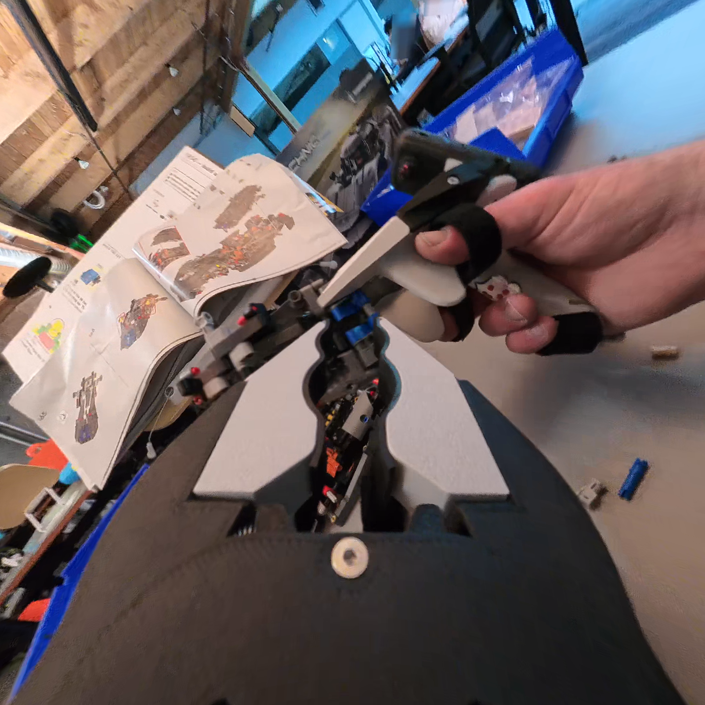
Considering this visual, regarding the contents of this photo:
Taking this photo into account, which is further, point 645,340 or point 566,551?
point 645,340

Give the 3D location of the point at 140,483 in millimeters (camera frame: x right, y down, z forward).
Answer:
(-46, 29, 65)

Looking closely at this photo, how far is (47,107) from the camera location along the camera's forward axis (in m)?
3.624

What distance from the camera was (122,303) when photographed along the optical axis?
0.388 metres

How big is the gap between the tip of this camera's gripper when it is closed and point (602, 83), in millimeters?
582

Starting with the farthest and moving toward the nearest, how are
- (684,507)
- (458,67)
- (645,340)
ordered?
(458,67), (645,340), (684,507)

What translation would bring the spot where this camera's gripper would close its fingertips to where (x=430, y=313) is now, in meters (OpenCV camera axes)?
(0.052, -0.011, 0.046)

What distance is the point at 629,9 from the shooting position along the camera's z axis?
76.33 inches

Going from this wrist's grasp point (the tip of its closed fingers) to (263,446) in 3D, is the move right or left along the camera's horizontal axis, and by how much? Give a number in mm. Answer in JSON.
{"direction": "left", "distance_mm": 22}

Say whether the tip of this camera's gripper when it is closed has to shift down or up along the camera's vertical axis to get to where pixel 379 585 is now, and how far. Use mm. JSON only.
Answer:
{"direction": "down", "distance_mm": 52}

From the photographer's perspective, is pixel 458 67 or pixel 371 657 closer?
pixel 371 657

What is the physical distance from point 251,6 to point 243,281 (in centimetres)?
689.3

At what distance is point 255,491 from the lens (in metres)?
0.063

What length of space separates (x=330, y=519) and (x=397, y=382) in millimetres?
269

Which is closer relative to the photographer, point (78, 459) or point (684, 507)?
point (684, 507)

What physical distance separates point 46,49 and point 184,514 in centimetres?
441.7

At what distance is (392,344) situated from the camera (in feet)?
0.365

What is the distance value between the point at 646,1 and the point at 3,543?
532.9 cm

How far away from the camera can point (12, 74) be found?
2.961 metres

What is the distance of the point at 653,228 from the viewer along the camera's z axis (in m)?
0.139

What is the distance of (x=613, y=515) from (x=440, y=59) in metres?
2.546

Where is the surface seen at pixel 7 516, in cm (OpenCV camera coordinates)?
(-169.9, 80.8, 145.7)

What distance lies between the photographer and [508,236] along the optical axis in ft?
0.512

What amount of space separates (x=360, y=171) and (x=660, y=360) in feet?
1.794

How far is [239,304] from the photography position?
375mm

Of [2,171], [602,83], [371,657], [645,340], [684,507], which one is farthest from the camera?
[2,171]

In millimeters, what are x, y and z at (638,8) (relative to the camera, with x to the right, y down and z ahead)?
(1805, -2166, 1865)
